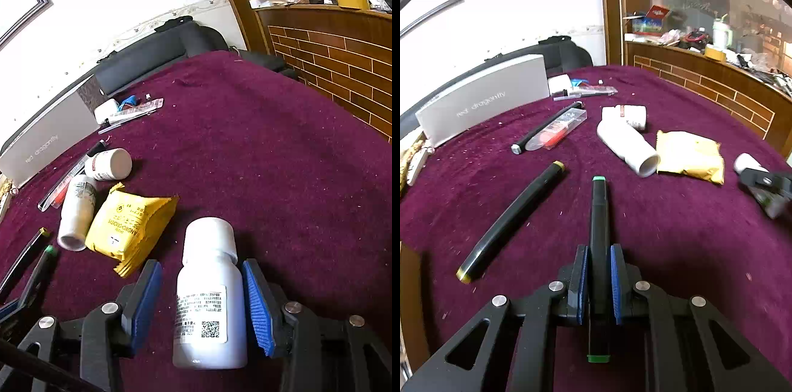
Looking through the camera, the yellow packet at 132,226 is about 143 millimetres away.
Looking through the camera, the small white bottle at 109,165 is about 215 millimetres away.
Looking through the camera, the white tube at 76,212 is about 187 millimetres away.
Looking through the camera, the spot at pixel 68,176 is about 283 millimetres away.
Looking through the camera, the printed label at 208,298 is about 89 millimetres away.
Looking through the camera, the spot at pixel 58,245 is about 209 millimetres away.
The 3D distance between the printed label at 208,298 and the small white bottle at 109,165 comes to 174 millimetres.
